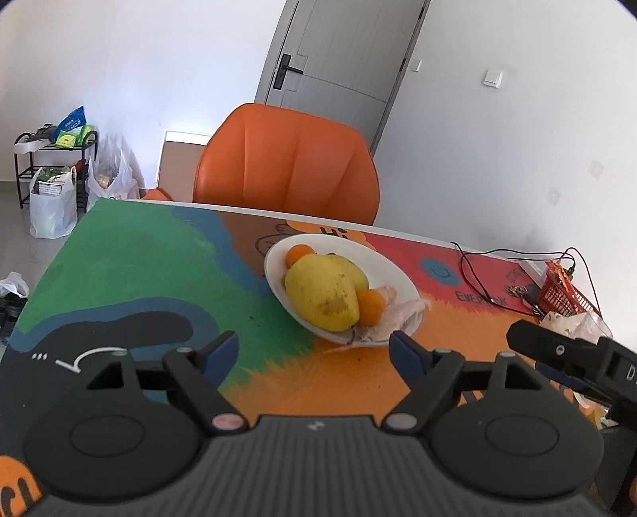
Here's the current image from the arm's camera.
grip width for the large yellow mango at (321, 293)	3.1 in
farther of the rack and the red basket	the rack
